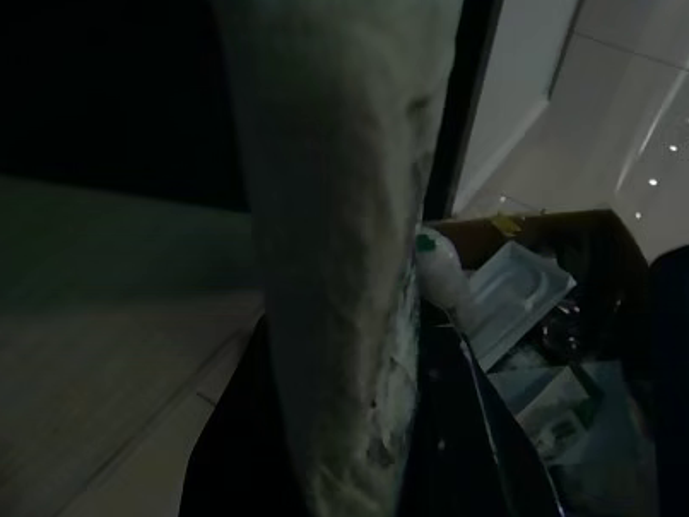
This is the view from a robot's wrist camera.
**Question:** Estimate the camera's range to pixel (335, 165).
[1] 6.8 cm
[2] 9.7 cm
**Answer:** 1

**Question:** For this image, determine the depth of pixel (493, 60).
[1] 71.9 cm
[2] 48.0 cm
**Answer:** 1

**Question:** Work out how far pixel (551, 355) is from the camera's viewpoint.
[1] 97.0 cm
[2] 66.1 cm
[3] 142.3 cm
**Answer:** 2

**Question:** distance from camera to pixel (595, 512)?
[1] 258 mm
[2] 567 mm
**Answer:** 2

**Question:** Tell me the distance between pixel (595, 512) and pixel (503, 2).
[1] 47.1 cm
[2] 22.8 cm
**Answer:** 1

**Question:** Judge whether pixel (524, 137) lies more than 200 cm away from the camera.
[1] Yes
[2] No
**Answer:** 2

